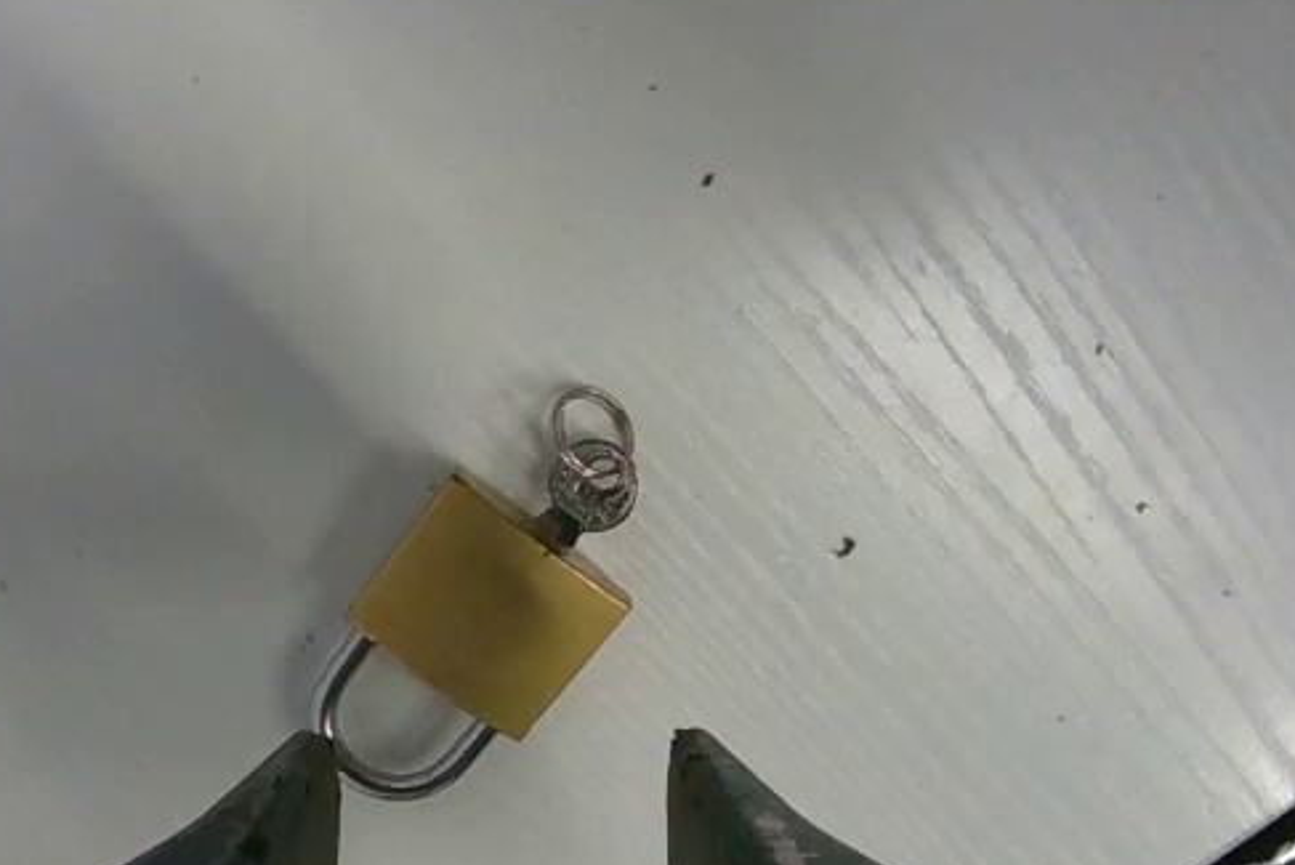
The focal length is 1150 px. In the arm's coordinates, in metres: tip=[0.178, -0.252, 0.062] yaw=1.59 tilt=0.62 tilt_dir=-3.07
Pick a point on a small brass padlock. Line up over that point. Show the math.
Small brass padlock: at (493, 613)
Going straight down, the gripper lands at: (511, 655)
Offset right in the image: about -0.003 m
Offset up in the image: about 0.007 m
Image right, in the arm's axes = (cos(yaw), sin(yaw)) = (cos(1.59), sin(1.59)) = (-0.019, 1.000)
Image up, in the arm's axes = (-sin(yaw), cos(yaw)) = (-1.000, -0.019)
Move = offset right * image right + offset up * image up = -0.003 * (-0.019, 1.000) + 0.007 * (-1.000, -0.019) = (-0.007, -0.003) m
Target = tip + move = (0.178, -0.252) + (-0.007, -0.003) = (0.171, -0.255) m
Distance to move = sqrt((-0.007)^2 + (-0.003)^2) = 0.008 m
Lined up to begin with (within 0.02 m)? 0.008 < 0.02, so yes
